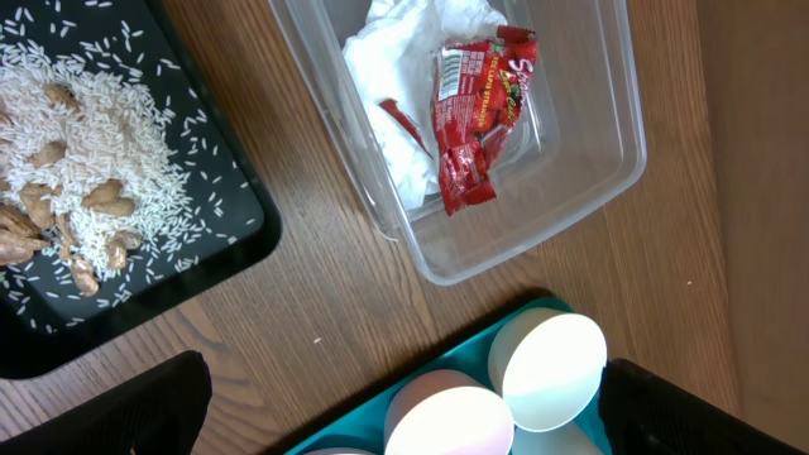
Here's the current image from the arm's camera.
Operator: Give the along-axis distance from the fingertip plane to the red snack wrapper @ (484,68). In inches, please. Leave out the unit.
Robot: 8.7
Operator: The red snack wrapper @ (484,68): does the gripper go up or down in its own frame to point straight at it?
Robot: up
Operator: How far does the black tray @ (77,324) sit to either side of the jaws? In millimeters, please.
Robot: 222 left
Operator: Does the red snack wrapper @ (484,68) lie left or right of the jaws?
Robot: right
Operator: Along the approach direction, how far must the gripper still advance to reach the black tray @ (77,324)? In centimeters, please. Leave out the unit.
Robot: 14.8
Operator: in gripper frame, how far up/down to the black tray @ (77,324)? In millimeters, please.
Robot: 107 down
